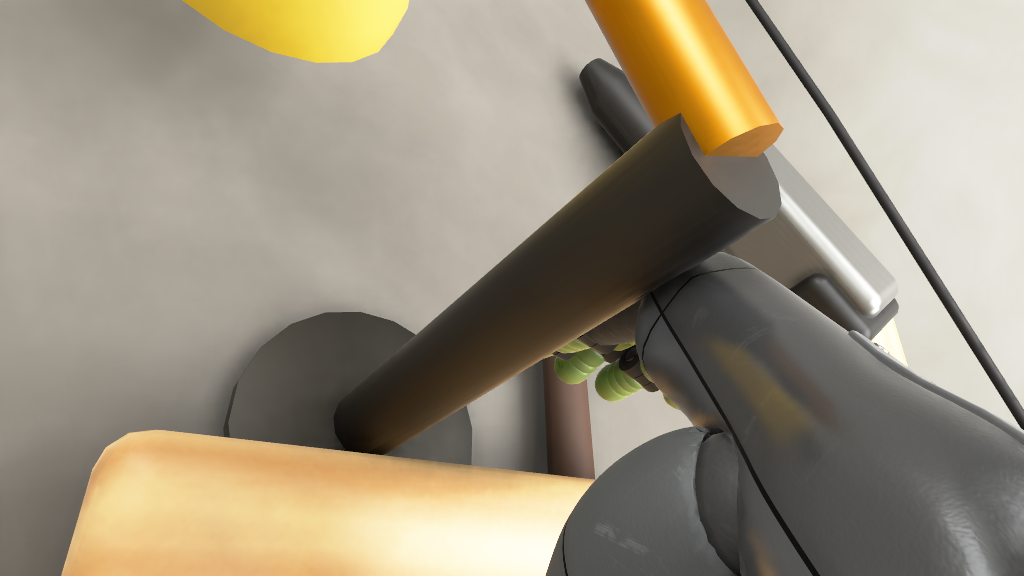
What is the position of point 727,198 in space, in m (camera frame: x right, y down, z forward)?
(0.038, -0.016, 0.107)

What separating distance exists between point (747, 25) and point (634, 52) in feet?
8.152

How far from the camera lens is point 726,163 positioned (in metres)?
0.113

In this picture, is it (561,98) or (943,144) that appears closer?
(561,98)

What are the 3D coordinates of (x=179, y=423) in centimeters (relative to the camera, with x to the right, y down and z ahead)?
(-11.6, 4.7, 21.3)

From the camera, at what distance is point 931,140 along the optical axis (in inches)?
74.54

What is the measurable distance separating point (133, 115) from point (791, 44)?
2.355m

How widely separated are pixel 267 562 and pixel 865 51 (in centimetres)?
235.5

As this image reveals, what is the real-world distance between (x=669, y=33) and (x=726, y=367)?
61 millimetres

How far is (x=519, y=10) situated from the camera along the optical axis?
0.474 meters

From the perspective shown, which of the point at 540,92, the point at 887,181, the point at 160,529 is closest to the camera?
the point at 160,529

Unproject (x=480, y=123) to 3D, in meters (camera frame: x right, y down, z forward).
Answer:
(-0.020, -0.103, 0.383)

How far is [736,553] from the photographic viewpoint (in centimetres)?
8.8

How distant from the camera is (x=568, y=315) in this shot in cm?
14.0

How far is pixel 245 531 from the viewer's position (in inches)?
6.15

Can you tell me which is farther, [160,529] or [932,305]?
[932,305]

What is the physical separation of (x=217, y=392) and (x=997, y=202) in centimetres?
221.1

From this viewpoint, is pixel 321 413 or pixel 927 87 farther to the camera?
pixel 927 87

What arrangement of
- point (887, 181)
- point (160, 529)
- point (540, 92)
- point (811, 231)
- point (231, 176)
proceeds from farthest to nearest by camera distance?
1. point (887, 181)
2. point (540, 92)
3. point (811, 231)
4. point (231, 176)
5. point (160, 529)

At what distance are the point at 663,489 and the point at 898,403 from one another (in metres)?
0.034

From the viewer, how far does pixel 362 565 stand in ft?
0.560

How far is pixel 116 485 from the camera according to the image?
0.477ft

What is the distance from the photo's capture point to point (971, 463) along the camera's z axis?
0.068 meters
